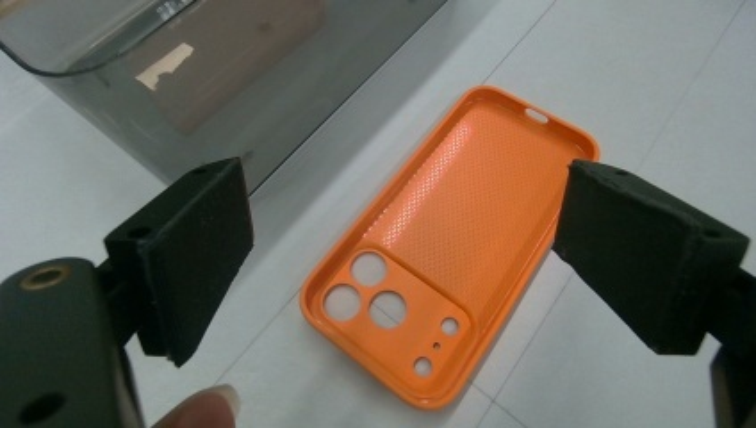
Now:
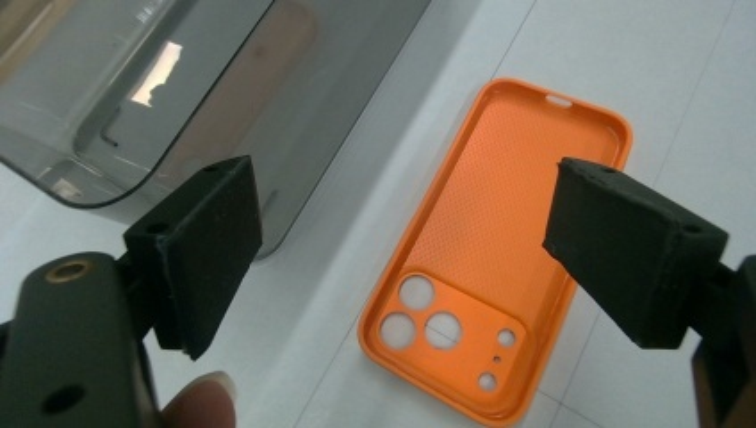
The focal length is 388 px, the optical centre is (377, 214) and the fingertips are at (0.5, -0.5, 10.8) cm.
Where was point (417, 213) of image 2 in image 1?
[382, 191]
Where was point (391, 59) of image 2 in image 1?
[388, 55]
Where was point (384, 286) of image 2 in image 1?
[335, 257]
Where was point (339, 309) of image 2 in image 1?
[287, 273]
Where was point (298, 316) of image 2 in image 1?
[245, 274]
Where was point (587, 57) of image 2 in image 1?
[569, 84]
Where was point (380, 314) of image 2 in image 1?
[327, 284]
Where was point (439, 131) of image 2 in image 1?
[420, 125]
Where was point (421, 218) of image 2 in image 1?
[384, 200]
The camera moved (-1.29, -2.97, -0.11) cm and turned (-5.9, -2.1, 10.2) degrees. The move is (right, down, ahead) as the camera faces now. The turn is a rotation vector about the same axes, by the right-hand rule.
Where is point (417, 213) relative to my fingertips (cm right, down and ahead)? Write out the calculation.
Match in image 1: (382, 191)
Lens distortion: small
With the camera's turn undone = (382, 191) rotated by (5.9, 2.1, -10.2) degrees = (389, 149)
Disparity in y = 149 - 213 = -64 px
Pixels from centre = 149 - 214 = -65 px
Depth = (focal length · move down - pixels from centre · move ahead) / disparity = (388 · (-2.97) - (-65) · (-0.11)) / (-64) = (-1152.36 - 7.15) / (-64) = -1159.51 / (-64) = 18.1 cm
Right of the camera = (x - centre x) · depth / focal length = (417 - 377) · 18.1 / 388 = 1.9 cm
Down from the camera = (y - centre y) · depth / focal length = (213 - 214) · 18.1 / 388 = 0.0 cm
Offset = (right, down, depth) - fingertips = (1.9, 0.0, 18.1) - (0.5, -0.5, 10.8) = (1.4, 0.5, 7.3) cm
Between the fingers? no
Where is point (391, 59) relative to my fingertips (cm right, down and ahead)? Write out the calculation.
Match in image 1: (388, 55)
Lens distortion: small
With the camera's turn undone = (388, 55) rotated by (5.9, 2.1, -10.2) degrees = (370, 6)
Disparity in y = 6 - 59 = -53 px
Pixels from centre = 6 - 214 = -208 px
Depth = (focal length · move down - pixels from centre · move ahead) / disparity = (388 · (-2.97) - (-208) · (-0.11)) / (-53) = (-1152.36 - 22.88) / (-53) = -1175.24 / (-53) = 22.2 cm
Right of the camera = (x - centre x) · depth / focal length = (391 - 377) · 22.2 / 388 = 0.8 cm
Down from the camera = (y - centre y) · depth / focal length = (59 - 214) · 22.2 / 388 = -8.9 cm
Offset = (right, down, depth) - fingertips = (0.8, -8.9, 22.2) - (0.5, -0.5, 10.8) = (0.3, -8.4, 11.4) cm
Between the fingers? no
